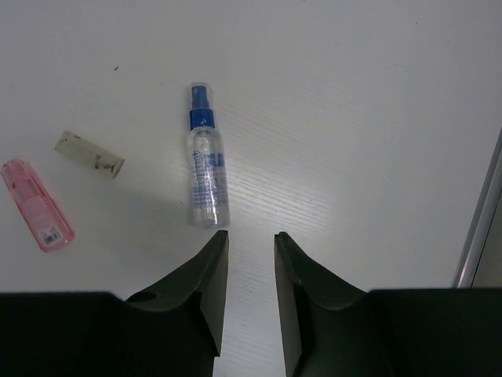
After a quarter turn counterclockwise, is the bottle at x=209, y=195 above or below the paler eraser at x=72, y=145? above
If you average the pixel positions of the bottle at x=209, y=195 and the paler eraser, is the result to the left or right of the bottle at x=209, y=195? left
